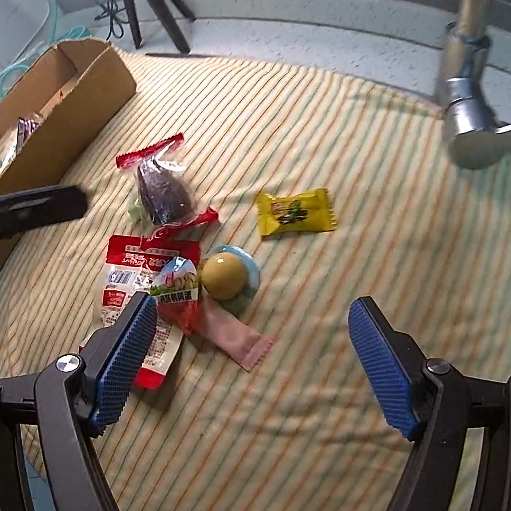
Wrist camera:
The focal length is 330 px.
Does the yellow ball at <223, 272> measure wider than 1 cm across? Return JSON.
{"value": true}
